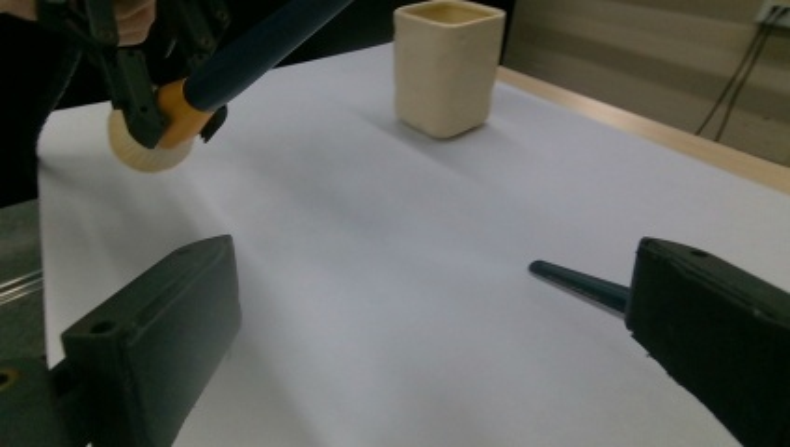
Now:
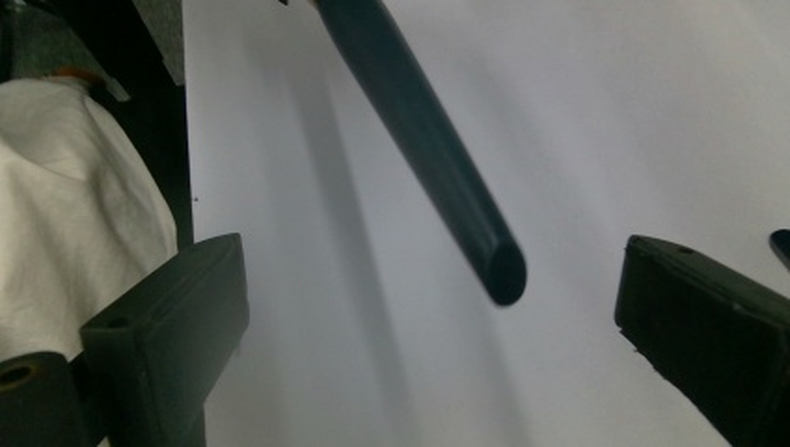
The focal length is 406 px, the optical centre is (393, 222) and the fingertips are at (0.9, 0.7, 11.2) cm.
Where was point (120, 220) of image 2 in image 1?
out of view
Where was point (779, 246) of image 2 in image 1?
[536, 272]
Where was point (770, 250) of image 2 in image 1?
[530, 275]
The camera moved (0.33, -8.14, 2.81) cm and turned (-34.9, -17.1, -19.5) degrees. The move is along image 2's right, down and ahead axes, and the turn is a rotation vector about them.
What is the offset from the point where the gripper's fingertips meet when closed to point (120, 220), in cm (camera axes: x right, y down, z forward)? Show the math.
Match in image 1: out of view, so can't triangulate
Depth ≈ 26.4 cm
Right of the camera ≈ -18.0 cm
Down from the camera ≈ -0.1 cm
Offset = (right, down, depth) - fingertips = (-18.0, -0.1, 26.4) - (0.9, 0.7, 11.2) = (-18.9, -0.8, 15.2) cm
Is that point where the fingertips would close? no
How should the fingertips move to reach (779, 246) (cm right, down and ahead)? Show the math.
Match in image 1: (536, 272)
Lens distortion: small
Without the rotation = (536, 272) rotated by (34.9, 17.1, 19.5) degrees = (730, 84)
Disparity in y = 84 - 246 = -162 px
Pixels from centre = 84 - 222 = -138 px
Depth = (focal length * move down - pixels from centre * move ahead) / disparity = (406 * (-8.14) - (-138) * 2.81) / (-162) = (-3304.84 - (-387.78)) / (-162) = -2917.06 / (-162) = 18.0 cm
Right of the camera ≈ 17.3 cm
Down from the camera ≈ 1.1 cm
Offset = (right, down, depth) - fingertips = (17.3, 1.1, 18.0) - (0.9, 0.7, 11.2) = (16.4, 0.4, 6.8) cm
Is that point where the fingertips would close? no
